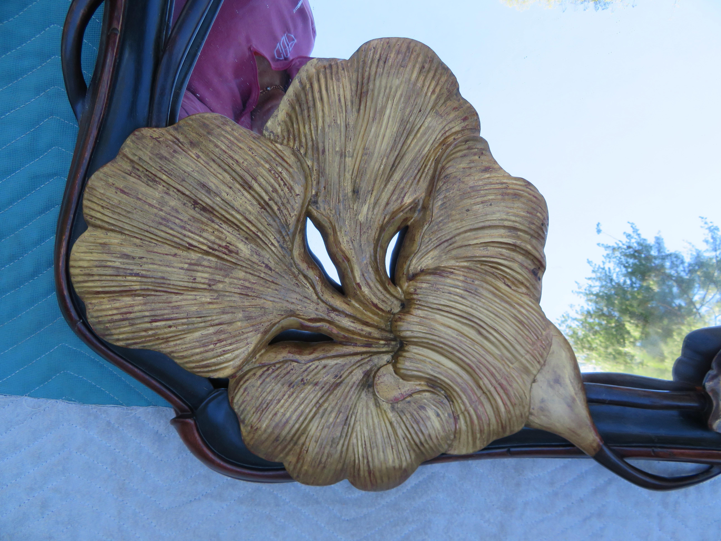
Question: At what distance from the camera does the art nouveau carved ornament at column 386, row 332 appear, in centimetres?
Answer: Approximately 40.4 cm

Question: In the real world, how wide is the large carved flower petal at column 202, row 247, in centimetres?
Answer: Approximately 16.8 cm

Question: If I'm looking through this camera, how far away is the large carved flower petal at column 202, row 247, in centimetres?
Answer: Approximately 37.3 cm

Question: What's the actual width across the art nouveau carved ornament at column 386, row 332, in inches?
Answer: Approximately 12.3 in

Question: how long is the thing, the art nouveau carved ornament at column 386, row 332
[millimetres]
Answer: Approximately 448 mm

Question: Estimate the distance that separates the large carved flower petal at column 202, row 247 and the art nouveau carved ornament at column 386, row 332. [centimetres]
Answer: Approximately 14.6 cm

